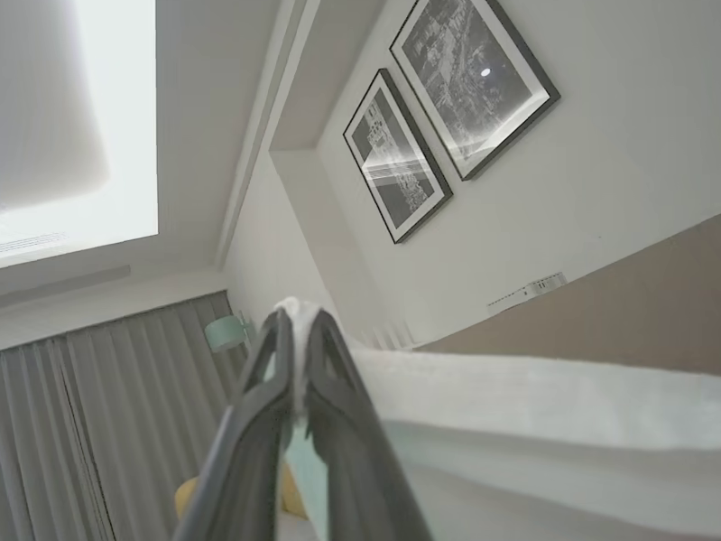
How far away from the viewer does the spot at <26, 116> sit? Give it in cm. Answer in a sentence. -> From the lens, the spot at <26, 116> is about 184.8 cm away.
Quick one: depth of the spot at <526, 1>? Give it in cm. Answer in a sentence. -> In this image, the depth of the spot at <526, 1> is roughly 131.4 cm.
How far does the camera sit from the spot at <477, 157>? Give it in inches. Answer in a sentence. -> The range from the camera to the spot at <477, 157> is 60.7 in.
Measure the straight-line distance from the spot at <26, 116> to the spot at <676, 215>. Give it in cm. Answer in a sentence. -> The actual distance between the spot at <26, 116> and the spot at <676, 215> is close to 247.1 cm.
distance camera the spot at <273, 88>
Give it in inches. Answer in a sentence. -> In this image, the depth of the spot at <273, 88> is roughly 81.6 in.
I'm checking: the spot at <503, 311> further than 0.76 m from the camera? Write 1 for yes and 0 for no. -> 1
